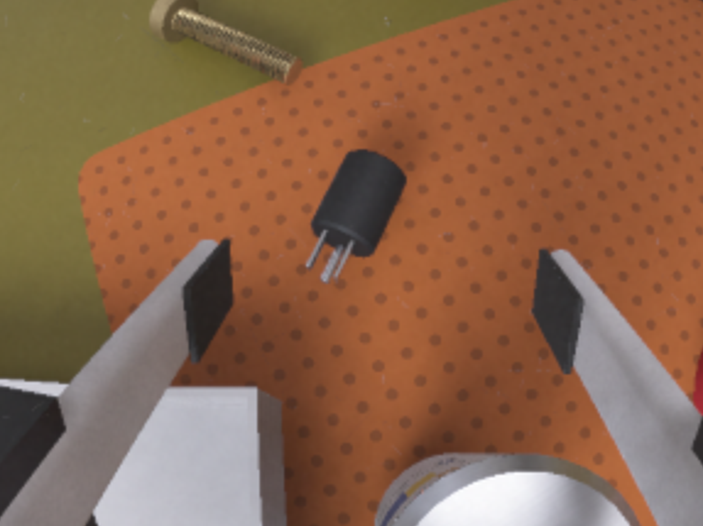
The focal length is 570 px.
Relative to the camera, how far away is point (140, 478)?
23.2 centimetres

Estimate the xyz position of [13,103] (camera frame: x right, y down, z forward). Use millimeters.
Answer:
(-214, -93, 306)

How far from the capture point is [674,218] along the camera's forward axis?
0.861 feet

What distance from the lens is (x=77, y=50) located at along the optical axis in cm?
31.7

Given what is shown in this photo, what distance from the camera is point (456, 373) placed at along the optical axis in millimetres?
245

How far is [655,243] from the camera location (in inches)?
10.20

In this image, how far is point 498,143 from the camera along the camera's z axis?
0.281m

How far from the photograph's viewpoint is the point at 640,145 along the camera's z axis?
27.7cm

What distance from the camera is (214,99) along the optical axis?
298 millimetres

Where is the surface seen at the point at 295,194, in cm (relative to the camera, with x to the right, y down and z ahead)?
(-2.8, -3.3, 27.7)

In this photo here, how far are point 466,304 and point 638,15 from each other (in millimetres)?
224
